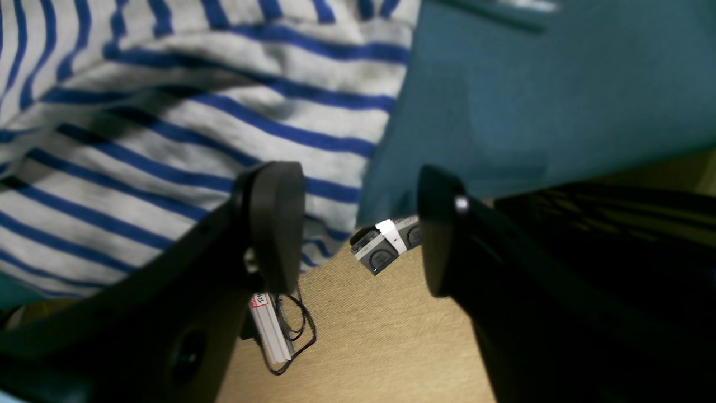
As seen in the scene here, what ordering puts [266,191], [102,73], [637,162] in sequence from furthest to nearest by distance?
[637,162] > [102,73] > [266,191]

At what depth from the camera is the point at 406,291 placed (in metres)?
0.917

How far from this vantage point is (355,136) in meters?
0.120

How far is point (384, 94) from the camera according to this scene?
120mm

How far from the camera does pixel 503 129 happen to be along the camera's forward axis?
123 millimetres

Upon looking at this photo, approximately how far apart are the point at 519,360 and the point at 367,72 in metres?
0.105

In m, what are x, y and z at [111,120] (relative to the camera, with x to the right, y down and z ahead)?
(-0.098, -0.032, 0.120)

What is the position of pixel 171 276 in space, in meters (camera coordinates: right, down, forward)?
(-0.037, 0.015, 0.061)

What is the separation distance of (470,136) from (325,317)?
2.982ft

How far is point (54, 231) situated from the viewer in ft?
0.422

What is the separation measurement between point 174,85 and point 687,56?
198 mm

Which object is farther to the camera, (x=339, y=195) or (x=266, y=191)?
(x=339, y=195)

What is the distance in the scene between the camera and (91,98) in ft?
0.360

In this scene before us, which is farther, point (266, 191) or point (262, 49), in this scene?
point (262, 49)

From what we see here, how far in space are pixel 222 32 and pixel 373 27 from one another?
0.055 m

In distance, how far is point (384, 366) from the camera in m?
0.953

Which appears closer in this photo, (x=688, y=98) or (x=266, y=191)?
(x=266, y=191)

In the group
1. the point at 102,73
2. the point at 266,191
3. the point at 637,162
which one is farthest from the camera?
the point at 637,162

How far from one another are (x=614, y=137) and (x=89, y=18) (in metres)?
0.203

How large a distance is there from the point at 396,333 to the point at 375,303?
0.379 feet

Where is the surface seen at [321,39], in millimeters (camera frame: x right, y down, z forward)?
(-14, -62, 117)

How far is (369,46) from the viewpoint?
118 millimetres

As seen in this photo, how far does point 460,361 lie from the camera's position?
94.0cm
